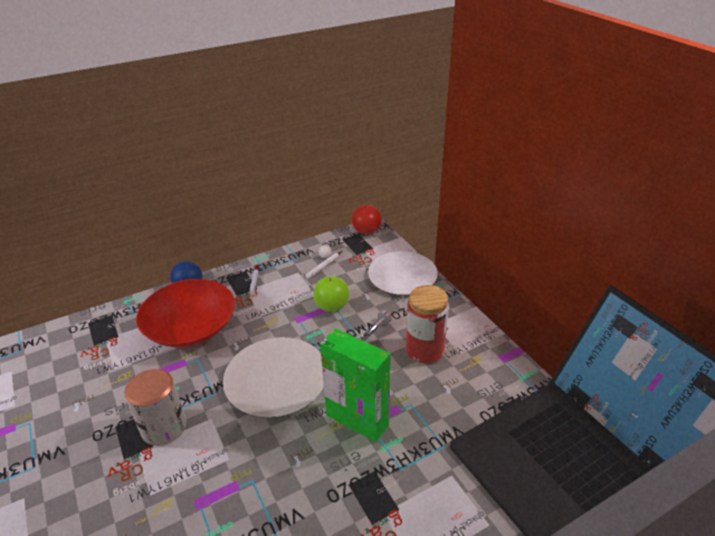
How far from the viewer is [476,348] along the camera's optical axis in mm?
1100

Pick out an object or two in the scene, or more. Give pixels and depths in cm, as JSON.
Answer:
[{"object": "can", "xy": [155, 407], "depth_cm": 89.0}, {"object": "plate", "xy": [401, 271], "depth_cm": 128.5}, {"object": "bowl", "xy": [186, 313], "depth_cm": 119.3}]

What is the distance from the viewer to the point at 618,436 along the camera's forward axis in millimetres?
911

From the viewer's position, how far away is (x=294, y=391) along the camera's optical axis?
1.025 meters

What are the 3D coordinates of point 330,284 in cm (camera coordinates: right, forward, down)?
(-5.5, 115.8, 3.3)

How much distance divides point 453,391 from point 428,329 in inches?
4.70

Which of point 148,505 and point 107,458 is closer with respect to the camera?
point 148,505

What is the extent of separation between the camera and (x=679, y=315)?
3.254 feet

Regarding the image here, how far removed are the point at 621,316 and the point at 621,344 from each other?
1.76 inches

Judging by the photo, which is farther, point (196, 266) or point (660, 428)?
point (196, 266)

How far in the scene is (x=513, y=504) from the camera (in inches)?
33.02

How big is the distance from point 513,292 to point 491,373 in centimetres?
40.1

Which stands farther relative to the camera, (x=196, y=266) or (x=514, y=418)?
(x=196, y=266)

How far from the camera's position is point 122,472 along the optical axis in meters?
0.910

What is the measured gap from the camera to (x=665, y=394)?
858 millimetres

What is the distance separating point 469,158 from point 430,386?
0.616m

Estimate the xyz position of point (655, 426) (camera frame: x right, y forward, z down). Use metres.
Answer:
(0.454, 0.867, 0.241)

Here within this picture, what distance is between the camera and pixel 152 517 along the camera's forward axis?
851mm
